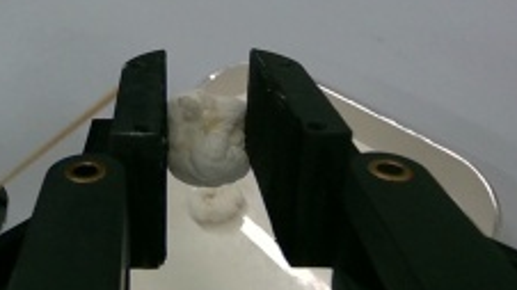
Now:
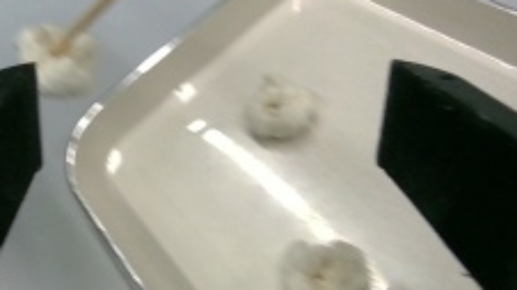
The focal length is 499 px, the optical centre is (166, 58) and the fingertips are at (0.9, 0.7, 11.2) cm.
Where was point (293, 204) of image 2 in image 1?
[222, 275]
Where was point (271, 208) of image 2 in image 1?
[206, 280]
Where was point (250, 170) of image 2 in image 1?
[192, 249]
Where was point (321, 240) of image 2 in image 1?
out of view
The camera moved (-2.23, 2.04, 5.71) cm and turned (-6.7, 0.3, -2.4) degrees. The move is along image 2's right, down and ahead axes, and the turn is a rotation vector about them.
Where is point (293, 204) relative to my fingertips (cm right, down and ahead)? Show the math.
Same point in image 1: (222, 275)
Lens distortion: small
Without the rotation = (222, 275) rotated by (6.7, -0.3, 2.4) degrees = (209, 211)
Shift in x = 209 − 293 = -84 px
Pixels from centre = 209 − 166 = 43 px
Depth = (focal length × move right − pixels from centre × move ahead) / shift = (499 × (-2.23) − 43 × 5.71) / (-84) = (-1112.77 − 245.53) / (-84) = -1358.3 / (-84) = 16.2 cm
Right of the camera = (x − centre x) × depth / focal length = (293 − 166) × 16.2 / 499 = 4.1 cm
Down from the camera = (y − centre y) × depth / focal length = (204 − 58) × 16.2 / 499 = 4.7 cm
From the fingertips = (right, down, depth) − fingertips = (4.1, 4.7, 16.2) − (0.9, 0.7, 11.2) = (3.2, 4.0, 5.0) cm
Is that point where the fingertips would close? no
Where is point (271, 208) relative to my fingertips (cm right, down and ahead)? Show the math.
Same point in image 1: (206, 280)
Lens distortion: small
Without the rotation = (206, 280) rotated by (6.7, -0.3, 2.4) degrees = (194, 215)
Shift in x = 194 − 271 = -77 px
Pixels from centre = 194 − 166 = 28 px
Depth = (focal length × move right − pixels from centre × move ahead) / shift = (499 × (-2.23) − 28 × 5.71) / (-77) = (-1112.77 − 159.88) / (-77) = -1272.65 / (-77) = 16.5 cm
Right of the camera = (x − centre x) × depth / focal length = (271 − 166) × 16.5 / 499 = 3.5 cm
Down from the camera = (y − centre y) × depth / focal length = (208 − 58) × 16.5 / 499 = 5.0 cm
From the fingertips = (right, down, depth) − fingertips = (3.5, 5.0, 16.5) − (0.9, 0.7, 11.2) = (2.6, 4.3, 5.3) cm
Is that point where the fingertips would close? no
